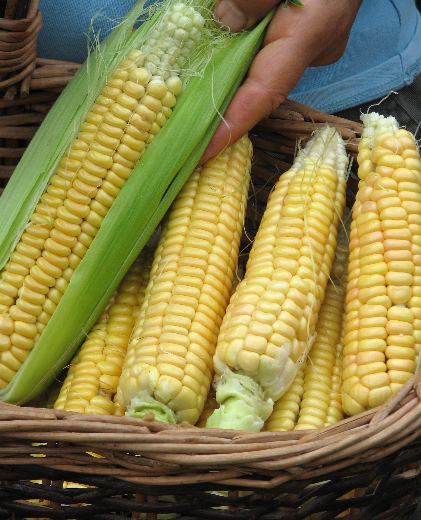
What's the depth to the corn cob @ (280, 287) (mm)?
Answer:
414
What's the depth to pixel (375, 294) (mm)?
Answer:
415
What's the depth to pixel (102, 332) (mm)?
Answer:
467
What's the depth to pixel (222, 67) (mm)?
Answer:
484
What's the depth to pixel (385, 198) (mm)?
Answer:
435
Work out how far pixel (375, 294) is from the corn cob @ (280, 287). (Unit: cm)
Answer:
5.6
